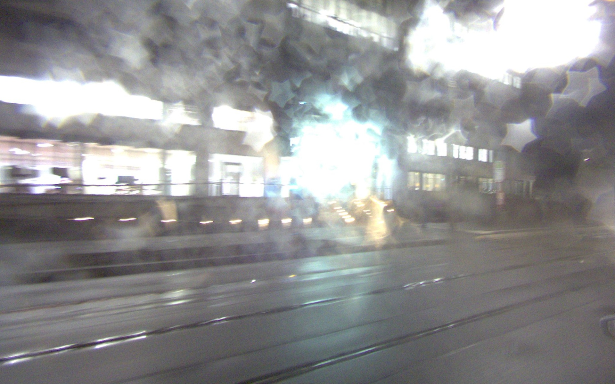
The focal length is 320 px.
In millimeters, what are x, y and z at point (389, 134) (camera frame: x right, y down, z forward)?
(7098, -5151, 28153)

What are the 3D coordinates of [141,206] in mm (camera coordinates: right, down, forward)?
(-7861, 568, 14712)

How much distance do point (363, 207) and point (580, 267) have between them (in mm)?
12596

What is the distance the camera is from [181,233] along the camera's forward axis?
465 inches

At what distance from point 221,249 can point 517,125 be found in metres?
43.1

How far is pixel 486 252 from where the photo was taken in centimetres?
912

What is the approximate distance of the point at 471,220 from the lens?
71.1ft

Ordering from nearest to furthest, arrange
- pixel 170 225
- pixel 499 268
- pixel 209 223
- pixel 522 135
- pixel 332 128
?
pixel 499 268 < pixel 170 225 < pixel 209 223 < pixel 332 128 < pixel 522 135

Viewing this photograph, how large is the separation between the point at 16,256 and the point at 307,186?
1549cm

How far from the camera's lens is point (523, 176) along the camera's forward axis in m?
40.5

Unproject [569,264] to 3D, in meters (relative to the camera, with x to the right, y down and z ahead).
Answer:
(6.16, 1.60, 7.48)

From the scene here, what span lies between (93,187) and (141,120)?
4444 millimetres

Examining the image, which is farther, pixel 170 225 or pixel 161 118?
pixel 161 118

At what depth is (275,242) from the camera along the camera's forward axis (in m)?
9.73

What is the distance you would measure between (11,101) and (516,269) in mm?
21890

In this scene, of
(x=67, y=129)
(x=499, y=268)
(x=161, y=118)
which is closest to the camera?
(x=499, y=268)

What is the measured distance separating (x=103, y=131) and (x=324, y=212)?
13.0 m

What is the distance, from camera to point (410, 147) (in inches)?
1166

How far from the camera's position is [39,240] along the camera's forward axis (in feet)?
31.8

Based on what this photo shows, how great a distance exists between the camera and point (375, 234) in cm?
1262

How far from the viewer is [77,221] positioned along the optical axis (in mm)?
11299

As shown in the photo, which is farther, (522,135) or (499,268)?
(522,135)

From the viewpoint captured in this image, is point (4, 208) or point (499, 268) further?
point (4, 208)
